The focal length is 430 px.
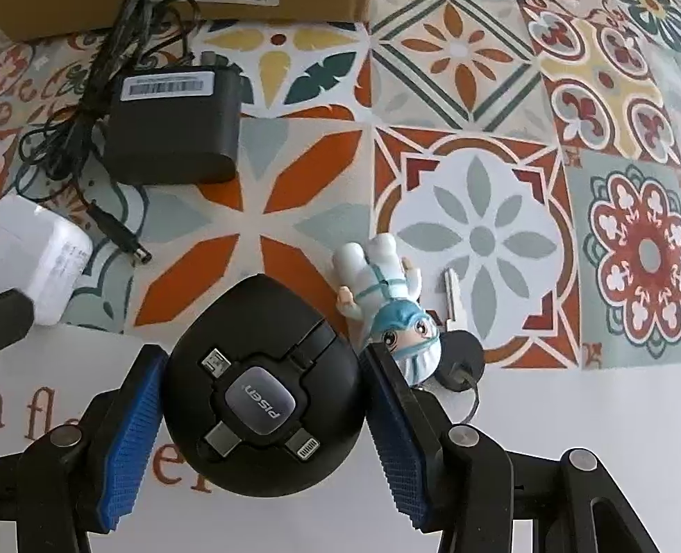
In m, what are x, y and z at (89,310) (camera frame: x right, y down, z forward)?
(-0.102, 0.016, 0.154)

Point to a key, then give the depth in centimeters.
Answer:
(452,298), 15.9 centimeters

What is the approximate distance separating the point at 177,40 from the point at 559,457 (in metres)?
0.26

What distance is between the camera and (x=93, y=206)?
0.15m

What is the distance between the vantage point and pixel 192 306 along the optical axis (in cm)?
15.6

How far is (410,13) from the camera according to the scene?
0.20m

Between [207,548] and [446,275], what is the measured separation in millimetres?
138

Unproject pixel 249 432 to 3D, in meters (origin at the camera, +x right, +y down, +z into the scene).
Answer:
(-0.021, 0.038, 0.097)

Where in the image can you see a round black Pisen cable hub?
[261,391]

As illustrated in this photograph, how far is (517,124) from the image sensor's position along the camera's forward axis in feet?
0.58

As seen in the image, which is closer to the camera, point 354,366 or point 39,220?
point 354,366

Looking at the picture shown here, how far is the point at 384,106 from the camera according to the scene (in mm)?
179

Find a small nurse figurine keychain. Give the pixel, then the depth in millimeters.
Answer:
[386, 301], 134 millimeters

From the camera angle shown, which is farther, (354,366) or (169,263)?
(169,263)

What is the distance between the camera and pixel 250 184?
16.8 cm

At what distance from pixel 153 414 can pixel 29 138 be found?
0.17 m

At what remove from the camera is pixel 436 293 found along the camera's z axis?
159 mm

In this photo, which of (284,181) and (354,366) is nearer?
(354,366)

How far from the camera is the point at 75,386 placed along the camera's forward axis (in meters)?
0.15

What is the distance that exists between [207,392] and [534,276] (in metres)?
0.13
